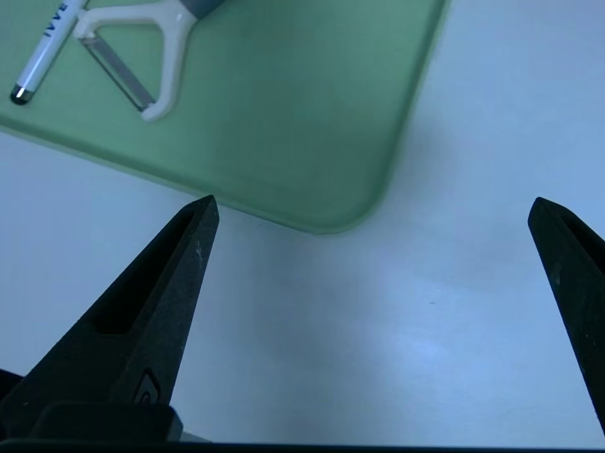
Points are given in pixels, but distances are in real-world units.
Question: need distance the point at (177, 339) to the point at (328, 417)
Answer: 18.0 centimetres

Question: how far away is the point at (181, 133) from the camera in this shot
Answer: 23.7 centimetres

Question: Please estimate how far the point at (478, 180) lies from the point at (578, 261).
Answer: 14.2 centimetres

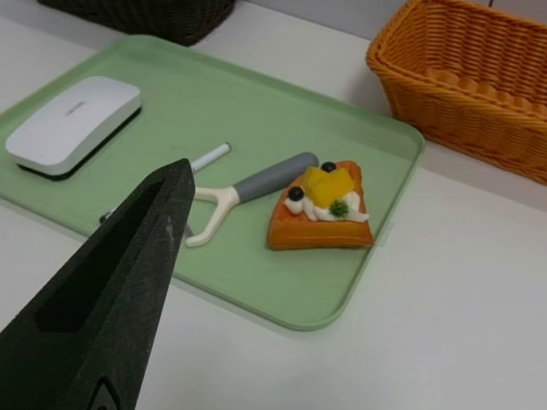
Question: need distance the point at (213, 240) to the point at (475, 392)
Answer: 23.2 centimetres

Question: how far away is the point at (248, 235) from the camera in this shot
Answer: 43.9 centimetres

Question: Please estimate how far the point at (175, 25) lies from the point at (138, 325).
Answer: 57.0 centimetres

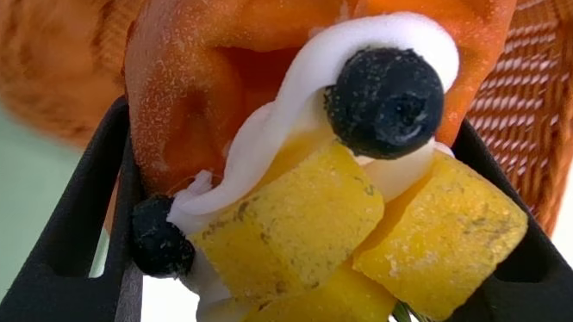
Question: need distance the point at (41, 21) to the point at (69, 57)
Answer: 3.7 centimetres

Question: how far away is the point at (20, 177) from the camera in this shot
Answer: 29.2 centimetres

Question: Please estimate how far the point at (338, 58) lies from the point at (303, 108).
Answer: 0.8 centimetres

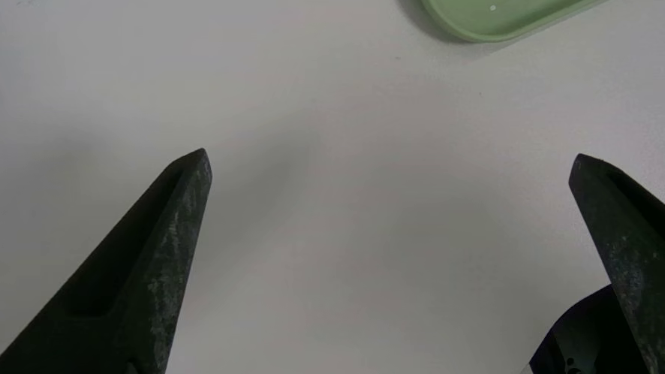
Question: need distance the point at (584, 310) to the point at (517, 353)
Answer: 16.0 centimetres

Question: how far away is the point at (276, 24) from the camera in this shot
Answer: 21.6 centimetres

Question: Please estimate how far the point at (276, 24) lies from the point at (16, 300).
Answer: 16.4 centimetres

